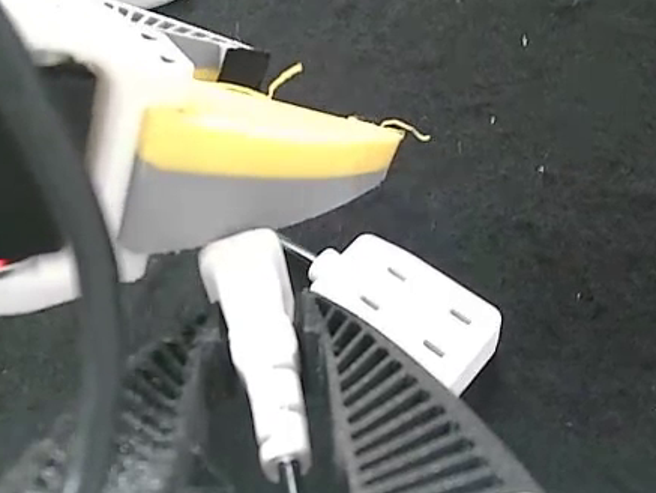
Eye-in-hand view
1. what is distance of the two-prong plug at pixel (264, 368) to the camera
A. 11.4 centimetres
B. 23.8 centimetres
A
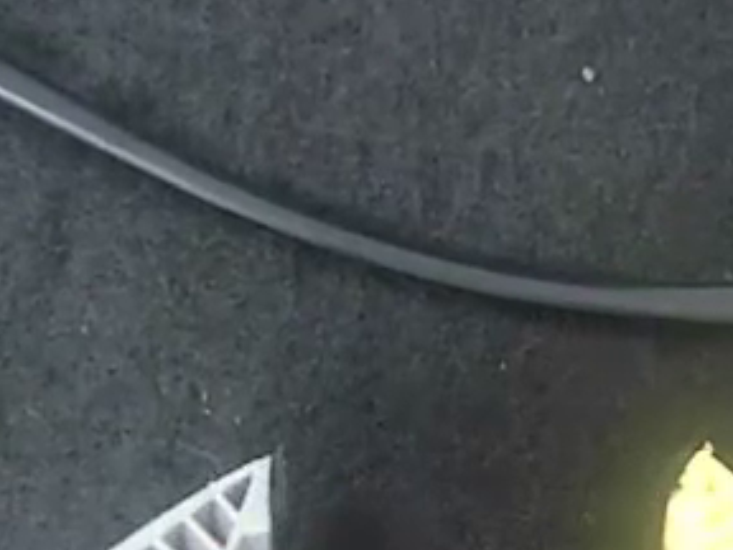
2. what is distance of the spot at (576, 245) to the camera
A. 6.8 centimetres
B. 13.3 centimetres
B
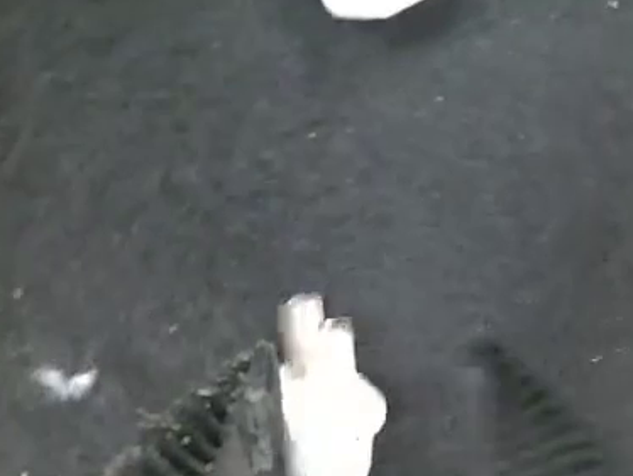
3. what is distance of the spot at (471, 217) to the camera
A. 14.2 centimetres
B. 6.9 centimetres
A
